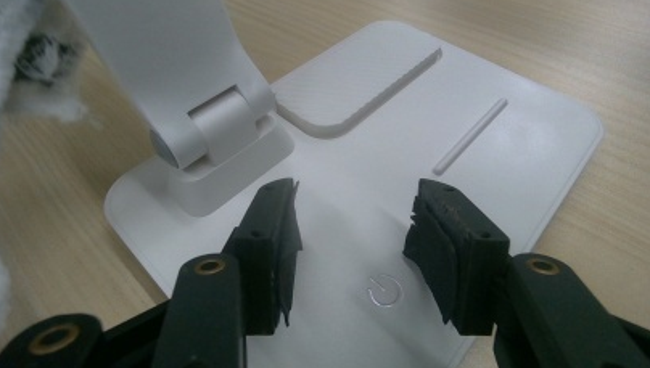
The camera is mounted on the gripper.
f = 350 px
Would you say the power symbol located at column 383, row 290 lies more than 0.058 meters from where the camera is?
Yes

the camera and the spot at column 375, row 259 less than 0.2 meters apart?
Yes

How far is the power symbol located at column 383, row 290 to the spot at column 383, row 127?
0.067 meters

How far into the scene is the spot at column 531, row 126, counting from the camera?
0.142 meters

